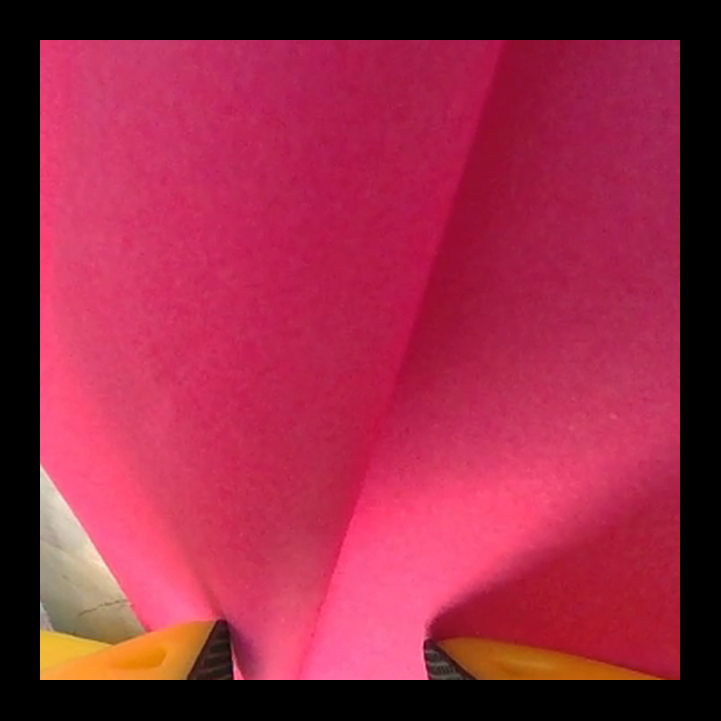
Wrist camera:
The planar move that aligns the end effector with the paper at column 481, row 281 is 1.0 cm right and 5.6 cm up.
